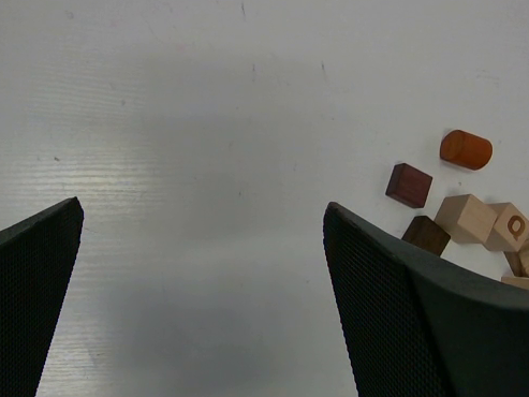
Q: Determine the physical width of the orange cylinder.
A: approximately 2.7 centimeters
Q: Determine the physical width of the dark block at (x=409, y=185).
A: approximately 3.3 centimeters
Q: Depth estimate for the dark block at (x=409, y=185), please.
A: approximately 34.8 centimeters
